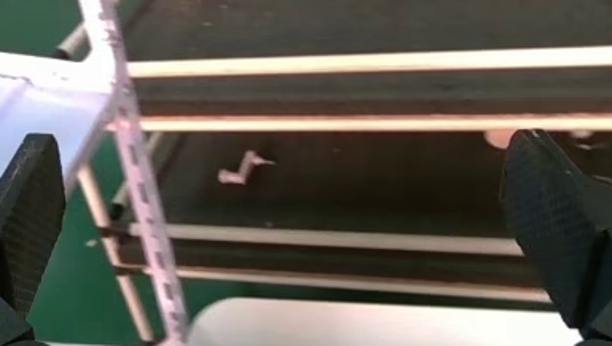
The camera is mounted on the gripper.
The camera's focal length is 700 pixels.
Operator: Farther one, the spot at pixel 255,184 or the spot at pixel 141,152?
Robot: the spot at pixel 255,184
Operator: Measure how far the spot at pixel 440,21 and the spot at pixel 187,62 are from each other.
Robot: 0.48m
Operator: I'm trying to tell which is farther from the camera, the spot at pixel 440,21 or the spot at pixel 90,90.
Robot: the spot at pixel 440,21
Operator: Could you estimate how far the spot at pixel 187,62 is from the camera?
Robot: 1.18m
